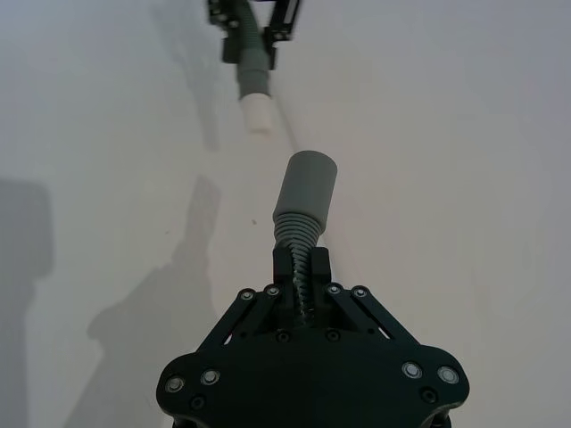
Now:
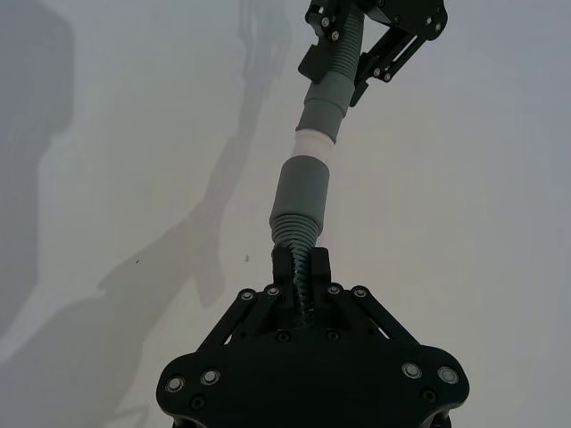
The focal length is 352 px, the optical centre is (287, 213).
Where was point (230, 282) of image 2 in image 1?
[240, 242]
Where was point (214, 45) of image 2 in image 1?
[156, 79]
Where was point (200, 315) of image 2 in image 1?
[226, 270]
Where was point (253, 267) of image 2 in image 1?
[253, 227]
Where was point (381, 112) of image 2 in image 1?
[311, 83]
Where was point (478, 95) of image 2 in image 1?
[381, 36]
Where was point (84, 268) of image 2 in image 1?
[131, 258]
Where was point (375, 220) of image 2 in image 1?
[344, 169]
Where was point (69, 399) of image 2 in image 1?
[157, 348]
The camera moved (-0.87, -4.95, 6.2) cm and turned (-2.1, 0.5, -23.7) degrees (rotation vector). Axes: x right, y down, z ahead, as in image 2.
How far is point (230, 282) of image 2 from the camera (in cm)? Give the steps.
In image 1: (240, 242)
Lens distortion: small
Without the rotation = (240, 242) rotated by (2.1, -0.5, 23.7) degrees = (232, 207)
Shift in y = 207 - 282 = -75 px
Pixels from centre = 207 - 213 = -6 px
Depth = (focal length × move down - pixels from centre × move ahead) / shift = (352 × (-4.95) - (-6) × 6.2) / (-75) = (-1742.4 - (-37.2)) / (-75) = -1705.2 / (-75) = 22.7 cm
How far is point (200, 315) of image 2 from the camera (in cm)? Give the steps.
In image 1: (226, 270)
Lens distortion: small
Without the rotation = (226, 270) rotated by (2.1, -0.5, 23.7) degrees = (208, 227)
Shift in y = 227 - 315 = -88 px
Pixels from centre = 227 - 213 = 14 px
Depth = (focal length × move down - pixels from centre × move ahead) / shift = (352 × (-4.95) - 14 × 6.2) / (-88) = (-1742.4 - 86.8) / (-88) = -1829.2 / (-88) = 20.8 cm
